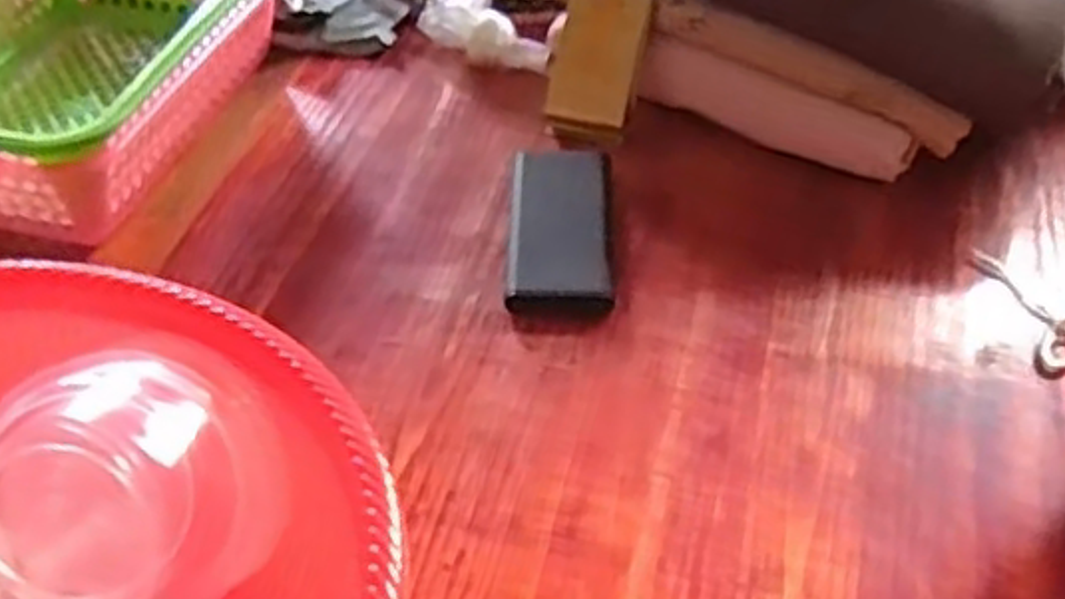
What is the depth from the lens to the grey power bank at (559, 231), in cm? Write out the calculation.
Edges: (559, 148), (559, 314)
Physical size across the view ≈ 10.2 cm
Size in the image = 314 - 148 = 166 px
Focal length ≈ 1200 px
Distance from the camera = focal length · physical size / size in the image = 1200 · 10.2 / 166 = 73.7 cm
